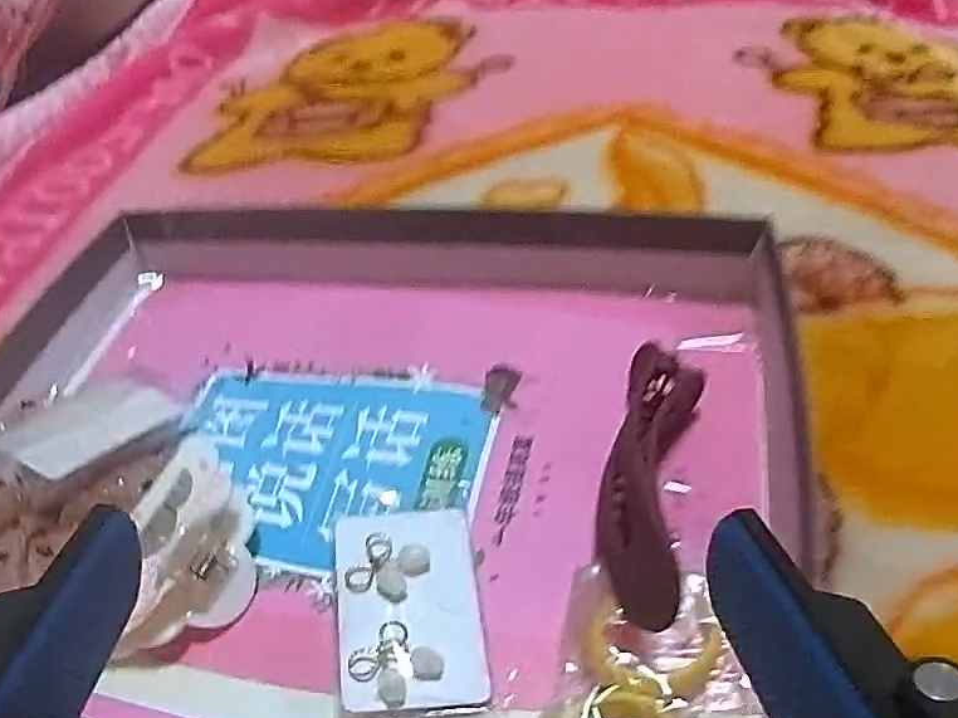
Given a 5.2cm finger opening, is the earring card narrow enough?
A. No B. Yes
B.
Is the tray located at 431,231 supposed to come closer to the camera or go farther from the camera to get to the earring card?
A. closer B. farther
A.
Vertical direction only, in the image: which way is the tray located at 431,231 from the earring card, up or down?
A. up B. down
A.
